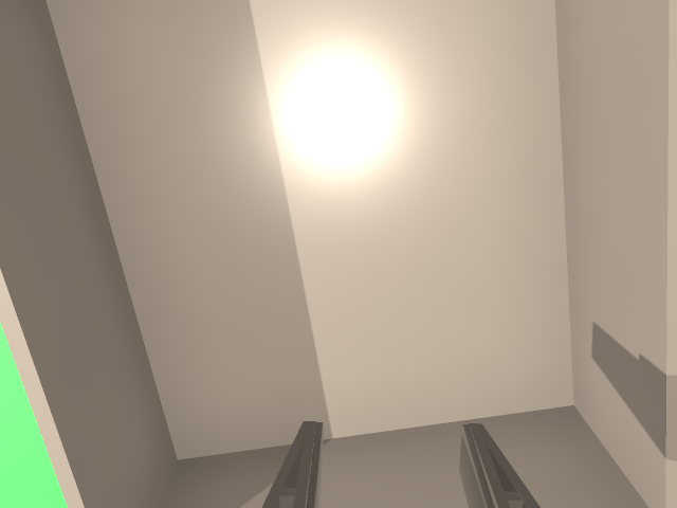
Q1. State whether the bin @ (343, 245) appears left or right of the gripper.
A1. left

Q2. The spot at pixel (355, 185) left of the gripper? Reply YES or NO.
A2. YES

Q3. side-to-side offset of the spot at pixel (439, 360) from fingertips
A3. right 3 centimetres

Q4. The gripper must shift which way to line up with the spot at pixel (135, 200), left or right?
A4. left

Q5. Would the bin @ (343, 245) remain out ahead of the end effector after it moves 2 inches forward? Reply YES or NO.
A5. YES

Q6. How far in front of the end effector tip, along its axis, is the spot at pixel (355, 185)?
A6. 12 centimetres

